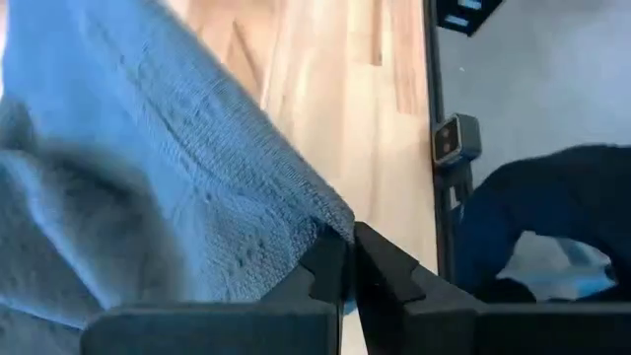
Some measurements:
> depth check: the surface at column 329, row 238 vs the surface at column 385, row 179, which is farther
the surface at column 385, row 179
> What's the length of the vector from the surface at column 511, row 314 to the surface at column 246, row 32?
399 millimeters
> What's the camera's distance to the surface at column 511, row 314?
35 millimeters
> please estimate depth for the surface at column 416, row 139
370 millimeters
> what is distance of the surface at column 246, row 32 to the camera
371 millimeters
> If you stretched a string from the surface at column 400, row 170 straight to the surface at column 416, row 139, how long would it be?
46 millimeters
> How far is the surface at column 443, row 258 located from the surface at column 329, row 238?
276 millimeters
